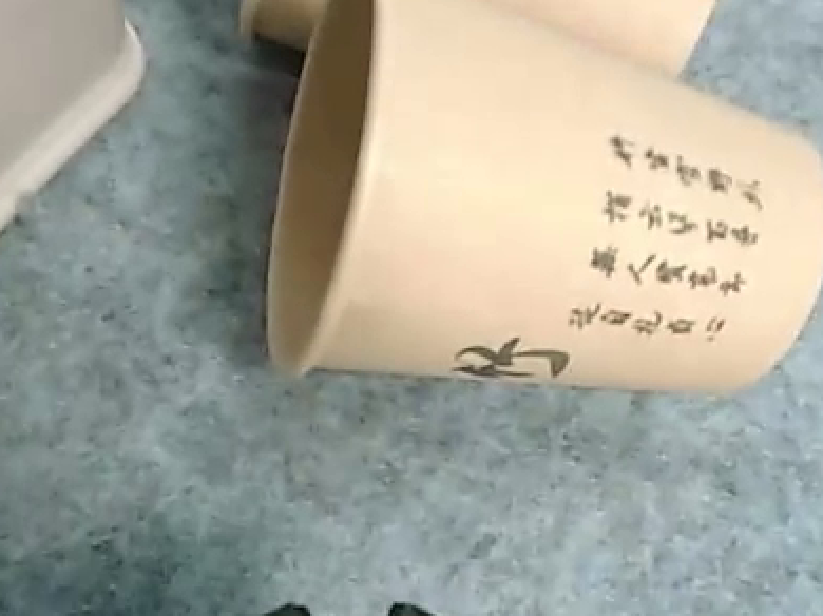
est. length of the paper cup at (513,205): 10.3 centimeters
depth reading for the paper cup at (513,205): 14.2 centimeters
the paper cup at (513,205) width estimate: 5.6 centimeters
